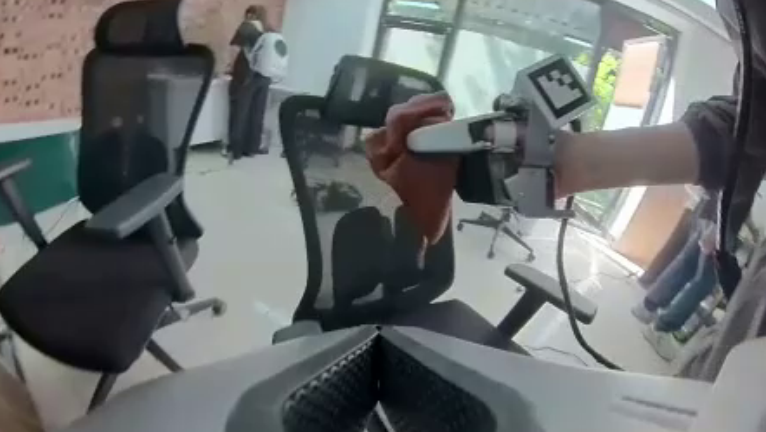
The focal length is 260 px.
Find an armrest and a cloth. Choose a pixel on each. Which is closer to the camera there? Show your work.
Armrest: pixel (146, 202), depth ≈ 36.4 cm
Cloth: pixel (423, 183), depth ≈ 25.6 cm
Depths: 25.6 < 36.4
Closer: cloth
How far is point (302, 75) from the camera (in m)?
3.247
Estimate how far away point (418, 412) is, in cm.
7.7
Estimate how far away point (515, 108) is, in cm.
22.0
